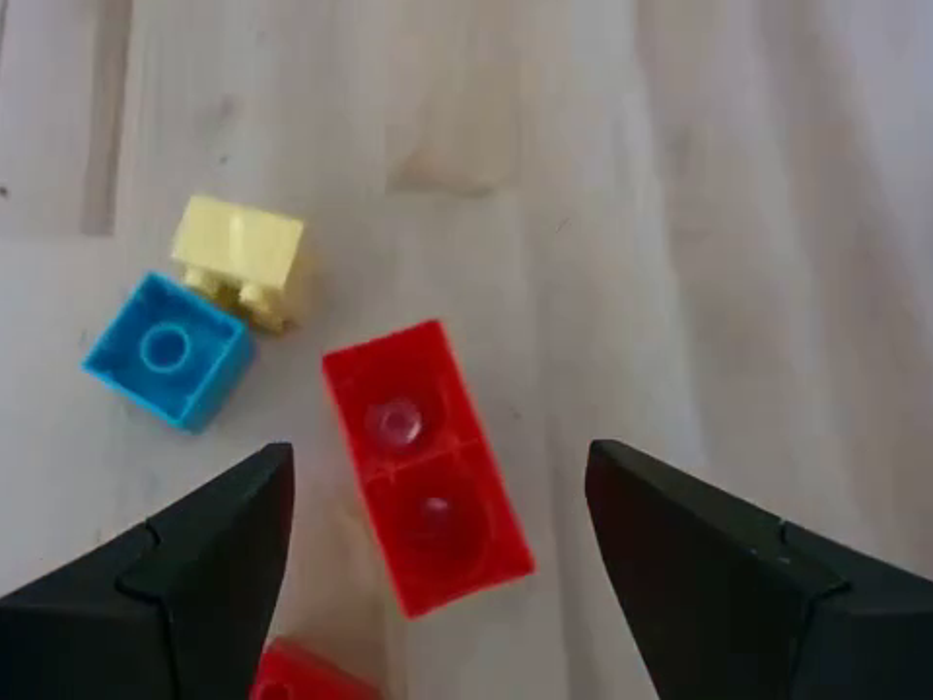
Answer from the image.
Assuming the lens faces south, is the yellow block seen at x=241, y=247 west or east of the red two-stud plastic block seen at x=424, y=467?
East.
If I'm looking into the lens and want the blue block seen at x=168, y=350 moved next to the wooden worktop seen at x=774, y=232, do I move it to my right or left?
Left.
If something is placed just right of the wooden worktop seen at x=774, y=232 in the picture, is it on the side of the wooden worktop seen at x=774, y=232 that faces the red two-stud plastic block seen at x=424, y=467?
No.
